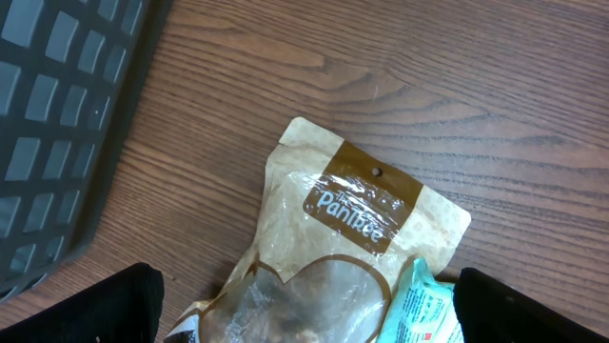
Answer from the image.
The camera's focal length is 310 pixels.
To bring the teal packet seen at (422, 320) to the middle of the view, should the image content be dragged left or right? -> Left.
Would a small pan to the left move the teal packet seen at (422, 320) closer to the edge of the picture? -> Yes.
